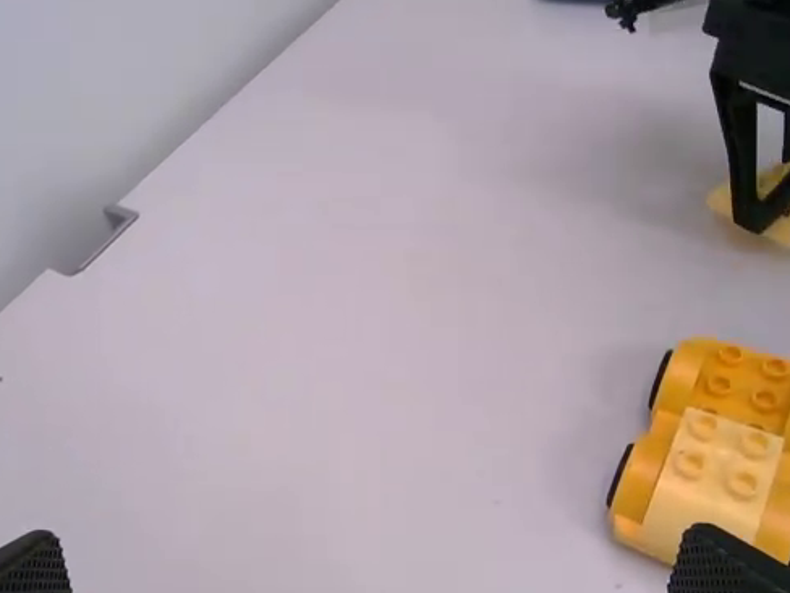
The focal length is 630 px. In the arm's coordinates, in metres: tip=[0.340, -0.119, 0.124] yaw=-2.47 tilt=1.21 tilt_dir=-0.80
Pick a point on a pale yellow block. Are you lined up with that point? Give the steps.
Pale yellow block: pixel (716, 480)
Going straight down, the gripper lands: below the picture
Gap right in the picture ≈ 0.085 m
Gap up in the picture ≈ 0.065 m
Picture right, in the arm's axes = (cos(yaw), sin(yaw)) = (cos(-2.47), sin(-2.47)) = (-0.783, -0.622)
Picture up, in the arm's axes = (-sin(yaw), cos(yaw)) = (0.622, -0.783)
Move = gap right × picture right + gap up × picture up = 0.085 × (-0.783, -0.622) + 0.065 × (0.622, -0.783) = (-0.026, -0.104) m
Goal = tip + move = (0.340, -0.119) + (-0.026, -0.104) = (0.314, -0.223) m
Distance to move = √((-0.026)² + (-0.104)²) = 0.107 m
Lined up (within 0.02 m)? 0.107 ≥ 0.02, so no
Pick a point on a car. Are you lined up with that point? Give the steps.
Car: pixel (740, 417)
Going straight down, the gripper lands: below the picture
Gap right in the picture ≈ 0.106 m
Gap up in the picture ≈ 0.098 m
Picture right, in the arm's axes = (cos(yaw), sin(yaw)) = (cos(-2.47), sin(-2.47)) = (-0.783, -0.622)
Picture up, in the arm's axes = (-sin(yaw), cos(yaw)) = (0.622, -0.783)
Move = gap right × picture right + gap up × picture up = 0.106 × (-0.783, -0.622) + 0.098 × (0.622, -0.783) = (-0.022, -0.143) m
Goal = tip + move = (0.340, -0.119) + (-0.022, -0.143) = (0.318, -0.262) m
Distance to move = √((-0.022)² + (-0.143)²) = 0.145 m
Lined up (within 0.02 m)? 0.145 ≥ 0.02, so no
